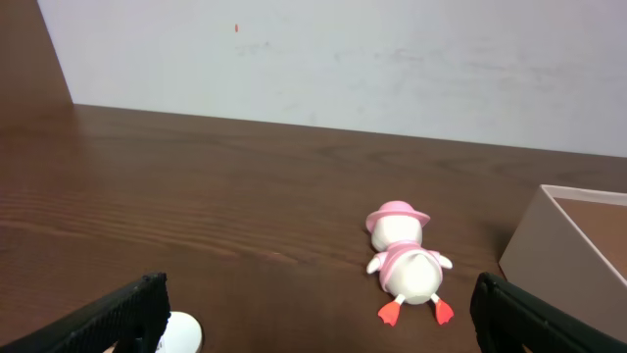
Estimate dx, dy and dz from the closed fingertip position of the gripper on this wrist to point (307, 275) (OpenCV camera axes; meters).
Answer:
(-0.008, 0.061, 0.214)

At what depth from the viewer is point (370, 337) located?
26.0 centimetres

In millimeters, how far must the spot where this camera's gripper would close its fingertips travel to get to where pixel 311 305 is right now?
203

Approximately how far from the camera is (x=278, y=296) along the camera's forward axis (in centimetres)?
28.6

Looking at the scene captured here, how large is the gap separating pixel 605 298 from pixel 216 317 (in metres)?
0.29

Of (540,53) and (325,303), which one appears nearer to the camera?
(325,303)

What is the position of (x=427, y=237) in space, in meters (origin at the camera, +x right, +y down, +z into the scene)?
(0.128, 0.070, 0.368)

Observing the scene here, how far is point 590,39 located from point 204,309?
0.65m

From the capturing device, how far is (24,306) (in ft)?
0.85

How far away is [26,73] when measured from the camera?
1.764 feet

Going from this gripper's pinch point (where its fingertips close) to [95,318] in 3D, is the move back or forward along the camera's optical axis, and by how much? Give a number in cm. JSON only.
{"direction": "back", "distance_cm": 2.8}

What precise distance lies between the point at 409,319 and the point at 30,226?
1.306ft

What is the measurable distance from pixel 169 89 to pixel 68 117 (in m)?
0.19

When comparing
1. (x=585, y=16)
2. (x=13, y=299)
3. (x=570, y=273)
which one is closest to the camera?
(x=570, y=273)

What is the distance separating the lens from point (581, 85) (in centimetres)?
52.7

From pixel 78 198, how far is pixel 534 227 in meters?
0.50

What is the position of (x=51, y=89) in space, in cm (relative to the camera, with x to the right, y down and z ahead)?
(-49.1, -16.2, 58.3)

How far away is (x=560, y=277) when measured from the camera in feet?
0.83

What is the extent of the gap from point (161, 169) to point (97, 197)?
0.291 ft

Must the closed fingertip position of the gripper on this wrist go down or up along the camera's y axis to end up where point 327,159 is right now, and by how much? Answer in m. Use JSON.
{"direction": "up", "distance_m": 0.062}

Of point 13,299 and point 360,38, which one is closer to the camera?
point 13,299

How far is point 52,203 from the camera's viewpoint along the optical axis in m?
0.37

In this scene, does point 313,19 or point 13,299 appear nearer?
point 13,299

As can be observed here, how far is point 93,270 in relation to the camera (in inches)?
11.60

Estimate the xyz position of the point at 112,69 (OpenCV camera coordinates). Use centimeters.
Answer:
(-38.0, -20.1, 58.5)

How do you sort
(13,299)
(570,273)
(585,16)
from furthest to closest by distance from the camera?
(585,16) → (13,299) → (570,273)

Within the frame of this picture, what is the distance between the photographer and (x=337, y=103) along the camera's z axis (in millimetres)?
580
